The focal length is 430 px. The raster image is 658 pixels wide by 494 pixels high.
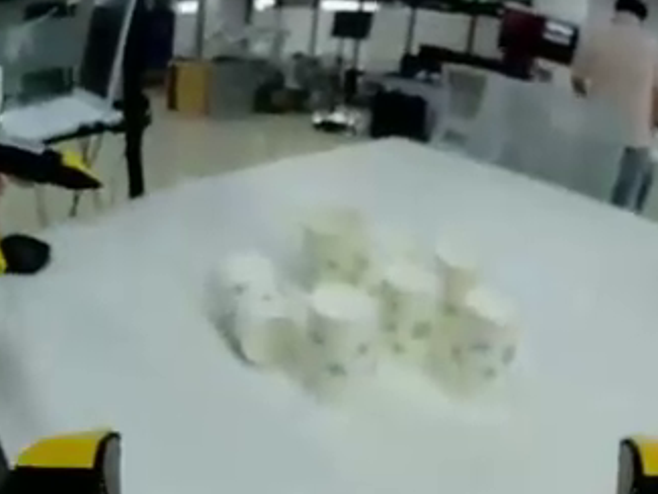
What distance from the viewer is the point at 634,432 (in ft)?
0.963

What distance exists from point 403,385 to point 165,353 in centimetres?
21.7

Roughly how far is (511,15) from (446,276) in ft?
9.479

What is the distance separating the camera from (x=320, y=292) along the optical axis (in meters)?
0.329

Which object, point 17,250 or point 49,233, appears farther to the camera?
point 49,233

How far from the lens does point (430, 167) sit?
3.410ft

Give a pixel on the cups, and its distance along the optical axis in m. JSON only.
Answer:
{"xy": [363, 308], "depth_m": 0.318}

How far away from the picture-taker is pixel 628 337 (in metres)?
0.430

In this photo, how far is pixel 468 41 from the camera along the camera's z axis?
14.859 ft

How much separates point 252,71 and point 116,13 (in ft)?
15.010

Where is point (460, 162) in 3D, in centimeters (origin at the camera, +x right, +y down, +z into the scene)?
(35.9, -23.3, 112.8)

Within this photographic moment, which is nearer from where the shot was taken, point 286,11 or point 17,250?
point 17,250

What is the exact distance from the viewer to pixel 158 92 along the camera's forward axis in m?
5.237

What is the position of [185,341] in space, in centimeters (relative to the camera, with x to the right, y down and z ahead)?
(-13.7, 8.9, 38.6)

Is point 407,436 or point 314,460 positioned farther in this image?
point 407,436

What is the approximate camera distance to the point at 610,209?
0.921m

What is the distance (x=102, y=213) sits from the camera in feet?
2.091

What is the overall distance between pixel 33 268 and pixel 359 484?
1.526 ft

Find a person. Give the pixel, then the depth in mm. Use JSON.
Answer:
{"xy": [626, 73], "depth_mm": 1725}
